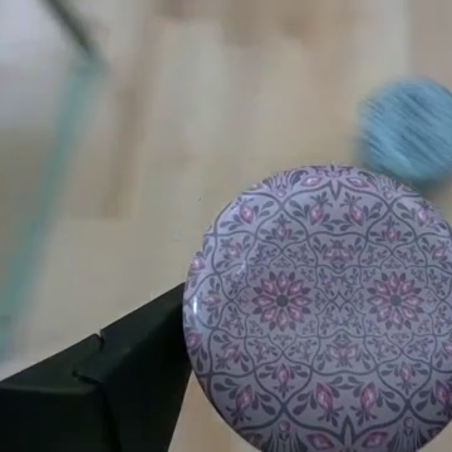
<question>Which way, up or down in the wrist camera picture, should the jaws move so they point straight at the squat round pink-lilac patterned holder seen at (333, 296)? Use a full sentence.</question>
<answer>As shown by the wrist cam, the gripper reaches the squat round pink-lilac patterned holder seen at (333, 296) in aim by moving up.</answer>
